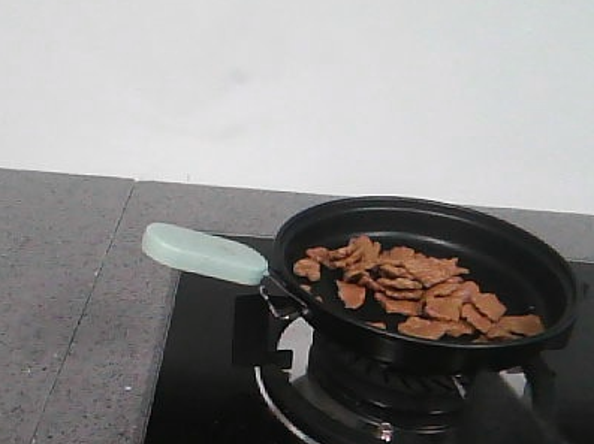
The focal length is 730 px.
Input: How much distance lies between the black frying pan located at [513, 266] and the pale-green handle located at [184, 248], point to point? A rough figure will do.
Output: The 3D distance between the black frying pan located at [513, 266] and the pale-green handle located at [184, 248] comes to 9 inches.
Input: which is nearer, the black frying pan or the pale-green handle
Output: Between the pale-green handle and the black frying pan, the nearer to the camera turns out to be the pale-green handle.
